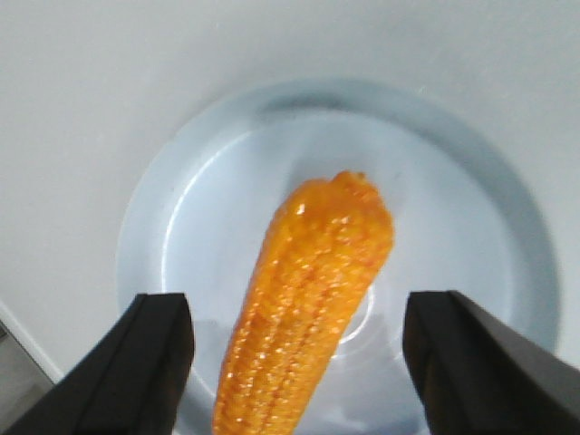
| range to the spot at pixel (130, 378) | 80 millimetres |
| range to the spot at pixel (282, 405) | 170 millimetres |
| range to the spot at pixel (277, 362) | 163 millimetres |
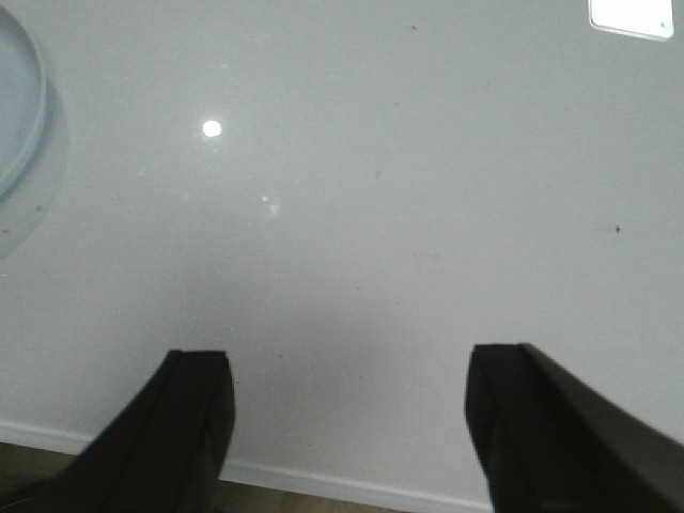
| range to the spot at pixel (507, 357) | 104 millimetres |
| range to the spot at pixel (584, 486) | 76 millimetres |
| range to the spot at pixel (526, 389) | 96 millimetres |
